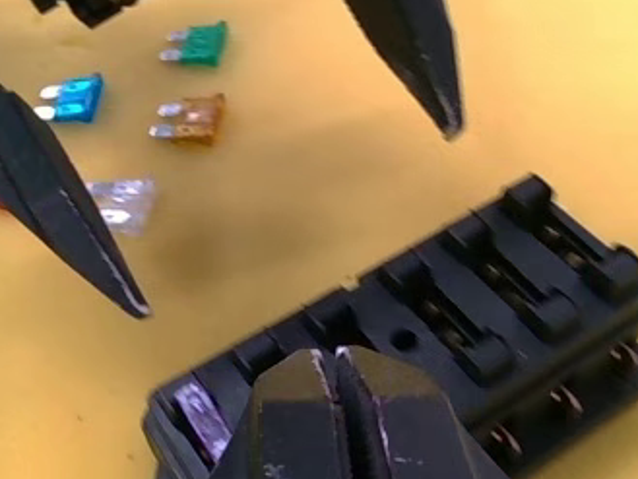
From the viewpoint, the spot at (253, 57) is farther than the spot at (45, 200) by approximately 8.7 cm.
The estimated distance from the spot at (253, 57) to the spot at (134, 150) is 5.1 cm.
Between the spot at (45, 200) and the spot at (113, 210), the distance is 4.3 cm.
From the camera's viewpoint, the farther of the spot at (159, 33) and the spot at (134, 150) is the spot at (159, 33).
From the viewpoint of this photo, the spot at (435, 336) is 14.0 cm away.
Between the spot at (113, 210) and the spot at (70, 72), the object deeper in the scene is the spot at (70, 72).
